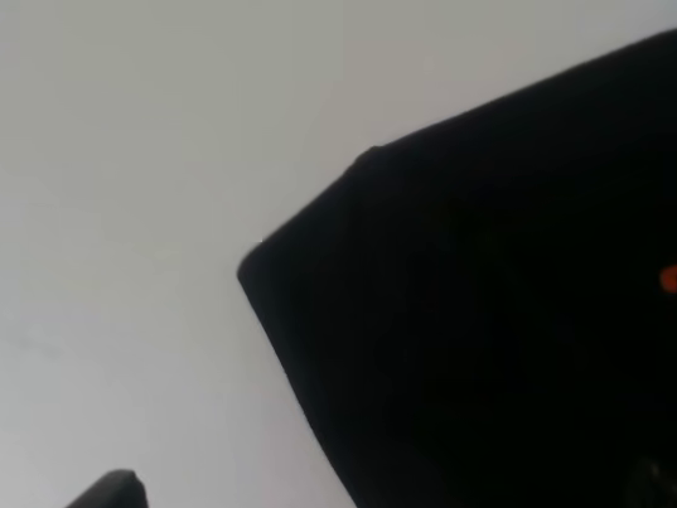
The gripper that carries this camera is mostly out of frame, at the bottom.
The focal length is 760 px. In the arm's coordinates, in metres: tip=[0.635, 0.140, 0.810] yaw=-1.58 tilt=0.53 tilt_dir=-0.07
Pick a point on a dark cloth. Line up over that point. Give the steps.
Dark cloth: at (487, 353)
Spot straight below the gripper: (350, 456)
Gap right in the image ≈ 0.036 m
Gap up in the image ≈ 0.027 m
Image right, in the arm's axes = (cos(yaw), sin(yaw)) = (cos(-1.58), sin(-1.58)) = (-0.009, -1.000)
Image up, in the arm's axes = (-sin(yaw), cos(yaw)) = (1.000, -0.009)
Move = gap right · image right + gap up · image up = 0.036 · (-0.009, -1.000) + 0.027 · (1.000, -0.009) = (0.027, -0.036) m
Goal = tip + move = (0.635, 0.140) + (0.027, -0.036) = (0.662, 0.104) m
Length of the move = √(0.027² + (-0.036)²) = 0.045 m
Lined up to begin with (within 0.02 m)? 0.045 ≥ 0.02, so no
